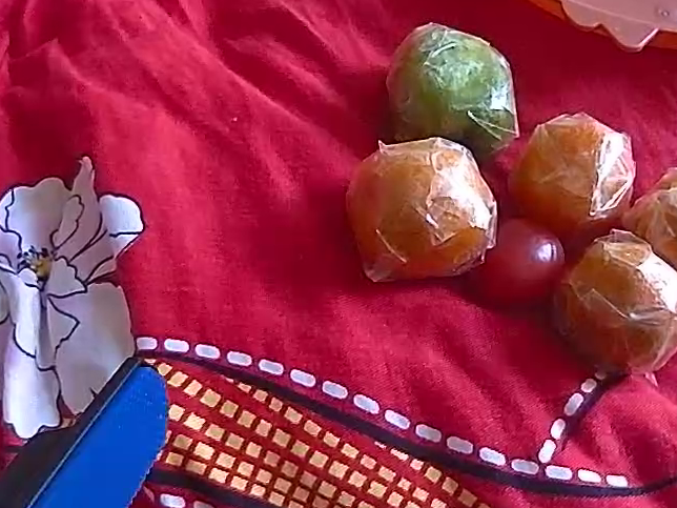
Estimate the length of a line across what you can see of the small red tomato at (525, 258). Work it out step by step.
Actual size: about 2.6 cm
Edges: (502, 304), (542, 228)
Size in pixels = sqrt((542 - 502)^2 + (304 - 228)^2) = 86 px
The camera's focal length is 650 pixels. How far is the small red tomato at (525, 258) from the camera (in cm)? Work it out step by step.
Depth = focal length * actual size / size in pixels = 650 * 2.6 / 86 = 19.7 cm
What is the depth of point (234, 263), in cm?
18.2
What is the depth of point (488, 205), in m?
0.181
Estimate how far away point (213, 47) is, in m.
0.266
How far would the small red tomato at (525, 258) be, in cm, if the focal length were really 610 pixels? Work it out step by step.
Depth = focal length * actual size / size in pixels = 610 * 2.6 / 86 = 18.4 cm
